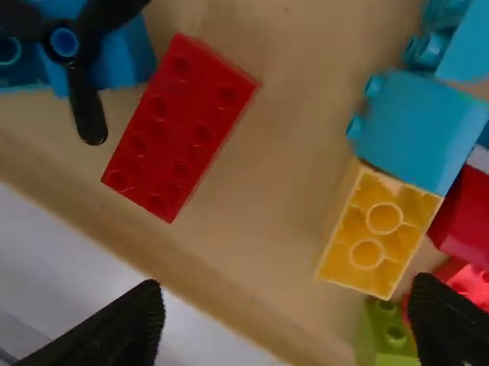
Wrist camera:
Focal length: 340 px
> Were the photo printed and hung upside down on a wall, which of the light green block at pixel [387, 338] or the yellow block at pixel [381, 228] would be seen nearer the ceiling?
the light green block
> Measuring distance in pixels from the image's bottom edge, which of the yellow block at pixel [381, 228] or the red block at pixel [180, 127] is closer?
the yellow block
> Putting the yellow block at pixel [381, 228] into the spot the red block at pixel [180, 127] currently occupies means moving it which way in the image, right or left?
left
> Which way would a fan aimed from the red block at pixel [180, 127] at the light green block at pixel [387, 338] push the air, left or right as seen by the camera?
right
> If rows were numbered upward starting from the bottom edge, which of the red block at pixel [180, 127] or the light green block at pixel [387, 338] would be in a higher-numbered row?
the red block
